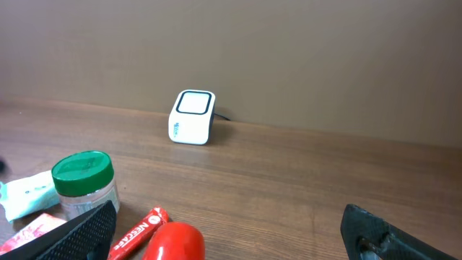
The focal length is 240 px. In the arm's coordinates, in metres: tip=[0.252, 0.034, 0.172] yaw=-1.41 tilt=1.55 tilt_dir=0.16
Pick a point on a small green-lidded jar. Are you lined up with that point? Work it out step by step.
Small green-lidded jar: pixel (82, 172)
Going straight down, the gripper lands: below the picture
Error right in the picture ~ -0.170 m
Error up in the picture ~ 0.153 m
Picture right, in the arm's axes = (cos(yaw), sin(yaw)) = (cos(-1.41), sin(-1.41)) = (0.160, -0.987)
Picture up, in the arm's axes = (-sin(yaw), cos(yaw)) = (0.987, 0.160)
Move = error right * picture right + error up * picture up = -0.170 * (0.160, -0.987) + 0.153 * (0.987, 0.160) = (0.124, 0.192) m
Target = tip + move = (0.252, 0.034) + (0.124, 0.192) = (0.376, 0.226) m
Distance to move = sqrt(0.124**2 + 0.192**2) = 0.229 m
Lined up (within 0.02 m)? 0.229 >= 0.02, so no
